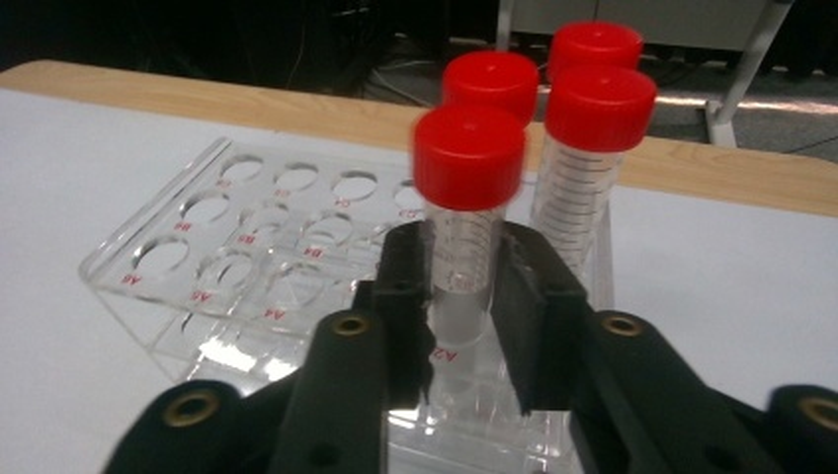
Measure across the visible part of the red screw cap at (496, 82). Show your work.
Physical span ~ 2.0 cm
Edges: (444, 69), (536, 92)
Apparent span = sqrt((536 - 444)**2 + (92 - 69)**2) = 95 px
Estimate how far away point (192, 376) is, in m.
0.181
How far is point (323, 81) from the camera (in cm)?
152.1
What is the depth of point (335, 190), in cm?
15.8
